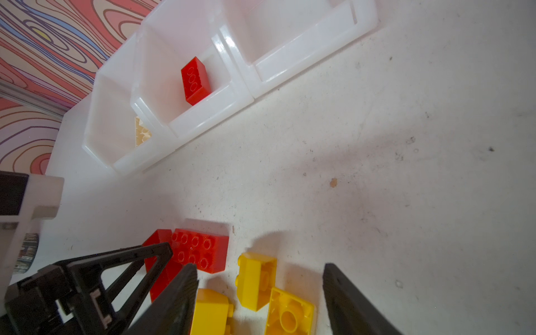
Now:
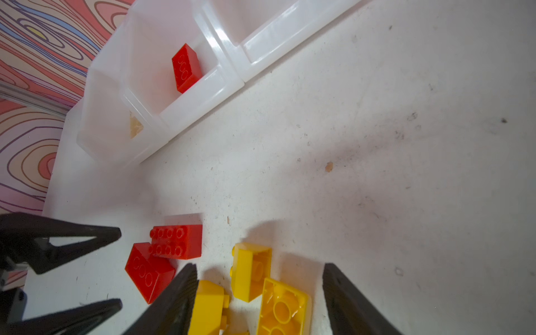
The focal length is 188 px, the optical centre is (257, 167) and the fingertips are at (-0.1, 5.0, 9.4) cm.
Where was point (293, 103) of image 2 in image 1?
[299, 120]
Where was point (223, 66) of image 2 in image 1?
[235, 82]
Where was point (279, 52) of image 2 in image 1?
[289, 73]
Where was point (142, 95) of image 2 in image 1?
[153, 104]
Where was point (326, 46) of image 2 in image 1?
[331, 70]
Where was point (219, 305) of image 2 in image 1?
[224, 314]
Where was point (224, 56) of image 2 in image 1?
[237, 74]
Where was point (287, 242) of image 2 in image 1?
[292, 253]
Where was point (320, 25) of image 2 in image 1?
[328, 52]
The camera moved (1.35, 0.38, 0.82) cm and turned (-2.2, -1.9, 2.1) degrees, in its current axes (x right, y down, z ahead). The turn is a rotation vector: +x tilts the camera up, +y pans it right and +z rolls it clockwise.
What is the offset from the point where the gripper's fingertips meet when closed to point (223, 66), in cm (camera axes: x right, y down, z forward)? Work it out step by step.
Match in image 1: (235, 82)
Lens distortion: small
With the camera's turn undone = (235, 82) rotated by (2.2, 1.9, -2.1) degrees = (238, 74)
Shift in x = 238 - 223 = 15 px
Pixels from centre = 238 - 257 = -19 px
Depth = (focal length * move right - pixels from centre * move ahead) / shift = (188 * 1.35 - (-19) * 0.82) / 15 = (253.8 - (-15.58)) / 15 = 269.38 / 15 = 18.0 cm
Right of the camera ≈ -3.2 cm
Down from the camera ≈ -9.1 cm
From the fingertips = (right, down, depth) - fingertips = (-3.2, -9.1, 18.0) - (-0.1, 5.0, 9.4) = (-3.1, -14.1, 8.6) cm
Between the fingers? no
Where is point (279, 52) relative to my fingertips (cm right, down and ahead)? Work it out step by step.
Match in image 1: (289, 73)
Lens distortion: small
With the camera's turn undone = (289, 73) rotated by (2.2, 1.9, -2.1) degrees = (292, 62)
Shift in x = 292 - 279 = 13 px
Pixels from centre = 292 - 257 = 35 px
Depth = (focal length * move right - pixels from centre * move ahead) / shift = (188 * 1.35 - 35 * 0.82) / 13 = (253.8 - 28.7) / 13 = 225.1 / 13 = 17.3 cm
Right of the camera ≈ 2.1 cm
Down from the camera ≈ -9.9 cm
From the fingertips = (right, down, depth) - fingertips = (2.1, -9.9, 17.3) - (-0.1, 5.0, 9.4) = (2.2, -14.9, 7.9) cm
Between the fingers? no
